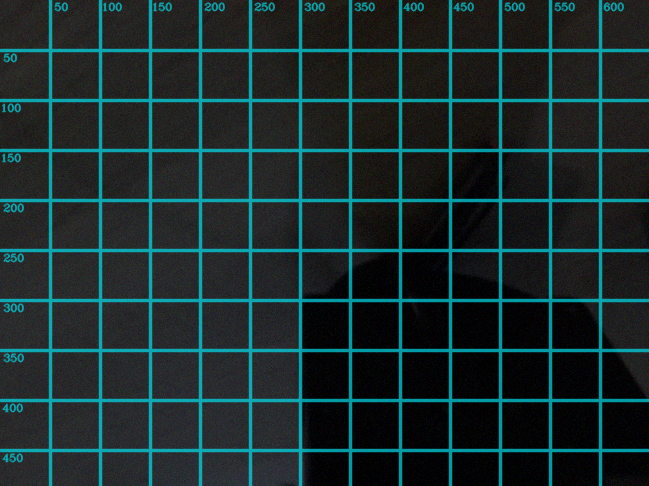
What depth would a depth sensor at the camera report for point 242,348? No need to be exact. 24 cm.
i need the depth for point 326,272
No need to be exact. 21 cm.
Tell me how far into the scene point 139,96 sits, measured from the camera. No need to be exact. 17 cm.
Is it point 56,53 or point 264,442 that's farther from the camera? Point 264,442.
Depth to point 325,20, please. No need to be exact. 16 cm.
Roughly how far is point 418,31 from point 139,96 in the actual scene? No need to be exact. 10 cm.
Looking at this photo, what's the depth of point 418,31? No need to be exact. 16 cm.
